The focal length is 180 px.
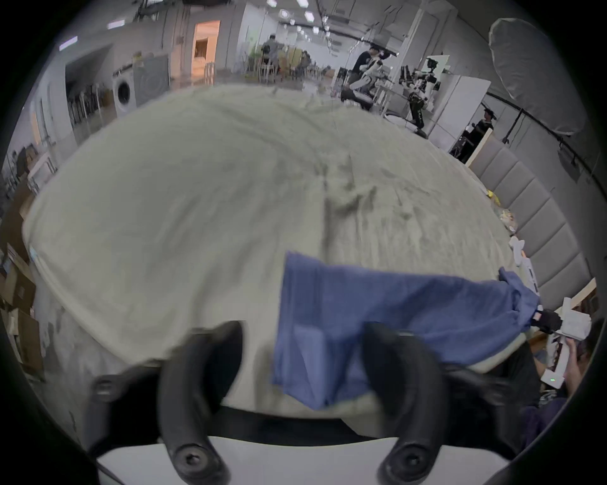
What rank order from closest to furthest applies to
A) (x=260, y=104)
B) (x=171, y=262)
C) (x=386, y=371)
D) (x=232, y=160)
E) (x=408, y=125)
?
(x=386, y=371) < (x=171, y=262) < (x=232, y=160) < (x=260, y=104) < (x=408, y=125)

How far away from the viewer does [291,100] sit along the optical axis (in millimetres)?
521

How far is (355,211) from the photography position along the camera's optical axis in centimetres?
22.9

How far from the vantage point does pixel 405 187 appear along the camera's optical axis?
312 millimetres

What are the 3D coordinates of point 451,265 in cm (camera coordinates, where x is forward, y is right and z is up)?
(22.2, 23.4, -3.6)

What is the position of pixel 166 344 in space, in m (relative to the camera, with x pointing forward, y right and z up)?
(0.099, -0.108, -0.080)

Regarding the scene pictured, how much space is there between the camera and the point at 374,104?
10.298ft

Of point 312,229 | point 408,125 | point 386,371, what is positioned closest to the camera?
point 386,371

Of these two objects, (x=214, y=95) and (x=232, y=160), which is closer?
(x=232, y=160)

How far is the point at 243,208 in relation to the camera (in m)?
0.192

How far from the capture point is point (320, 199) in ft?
0.736

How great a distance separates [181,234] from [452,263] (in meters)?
0.374

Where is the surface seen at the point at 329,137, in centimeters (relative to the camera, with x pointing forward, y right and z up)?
(35.6, 5.8, 23.6)

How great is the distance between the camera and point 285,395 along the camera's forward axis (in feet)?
0.348

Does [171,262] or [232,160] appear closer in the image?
[171,262]

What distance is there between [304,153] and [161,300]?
0.290m

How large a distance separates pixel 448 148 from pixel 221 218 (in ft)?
10.761

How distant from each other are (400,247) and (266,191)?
0.186 m

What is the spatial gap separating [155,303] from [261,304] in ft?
0.313

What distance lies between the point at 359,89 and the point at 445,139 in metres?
2.060

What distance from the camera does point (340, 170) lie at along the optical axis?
0.914 feet

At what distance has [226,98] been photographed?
441 millimetres

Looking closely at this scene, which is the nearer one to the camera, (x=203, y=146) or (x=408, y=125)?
(x=203, y=146)
